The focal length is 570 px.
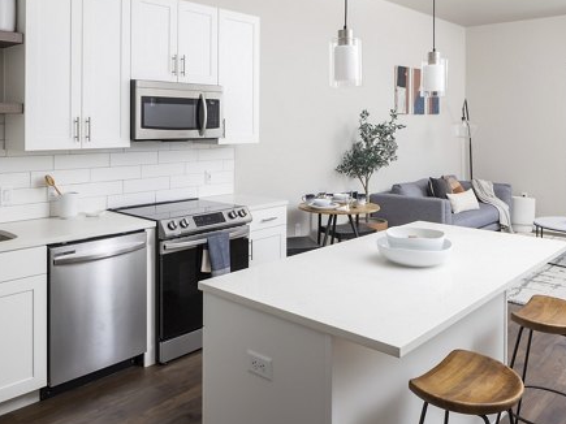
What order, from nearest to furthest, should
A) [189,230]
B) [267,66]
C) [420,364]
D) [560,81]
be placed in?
[420,364] → [189,230] → [267,66] → [560,81]

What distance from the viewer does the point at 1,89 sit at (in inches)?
127

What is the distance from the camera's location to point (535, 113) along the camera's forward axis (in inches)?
302

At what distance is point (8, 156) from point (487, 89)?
6.68 meters

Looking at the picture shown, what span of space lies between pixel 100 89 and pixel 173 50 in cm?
62

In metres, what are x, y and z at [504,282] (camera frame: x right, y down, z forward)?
(0.85, 0.27, 2.21)

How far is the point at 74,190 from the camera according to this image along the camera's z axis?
11.8ft

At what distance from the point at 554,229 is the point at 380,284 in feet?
14.0

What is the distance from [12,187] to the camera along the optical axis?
3292mm

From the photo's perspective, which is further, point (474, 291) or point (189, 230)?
point (189, 230)

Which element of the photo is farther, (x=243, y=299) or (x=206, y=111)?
(x=206, y=111)

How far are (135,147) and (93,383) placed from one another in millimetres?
1558

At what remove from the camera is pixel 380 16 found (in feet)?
20.7

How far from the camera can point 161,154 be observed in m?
4.08

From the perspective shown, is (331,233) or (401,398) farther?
(331,233)

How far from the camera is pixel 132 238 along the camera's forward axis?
3.24m

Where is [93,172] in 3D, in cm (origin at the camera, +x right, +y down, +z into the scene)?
(-123, -26, 368)

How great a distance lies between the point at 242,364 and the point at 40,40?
83.7 inches

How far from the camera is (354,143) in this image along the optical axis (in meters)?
5.98

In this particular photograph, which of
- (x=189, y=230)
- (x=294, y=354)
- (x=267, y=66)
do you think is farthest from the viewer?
(x=267, y=66)

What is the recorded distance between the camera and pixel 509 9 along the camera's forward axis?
6.91m

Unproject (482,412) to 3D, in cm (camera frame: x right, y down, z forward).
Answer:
(60, 60, 173)

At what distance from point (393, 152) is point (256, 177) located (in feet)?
5.91
